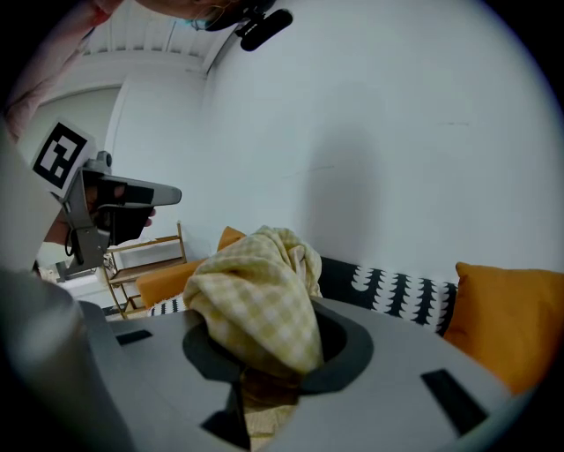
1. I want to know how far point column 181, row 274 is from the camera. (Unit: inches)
Roughly 25.4 inches from the viewpoint.
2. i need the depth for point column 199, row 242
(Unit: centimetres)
95.9 centimetres, roughly.
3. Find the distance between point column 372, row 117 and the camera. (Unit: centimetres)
Depth: 23.3 centimetres.
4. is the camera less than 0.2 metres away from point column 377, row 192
Nope.
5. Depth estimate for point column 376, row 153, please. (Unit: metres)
It's about 0.252 metres away.
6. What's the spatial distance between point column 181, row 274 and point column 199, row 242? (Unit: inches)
It's about 14.1 inches.
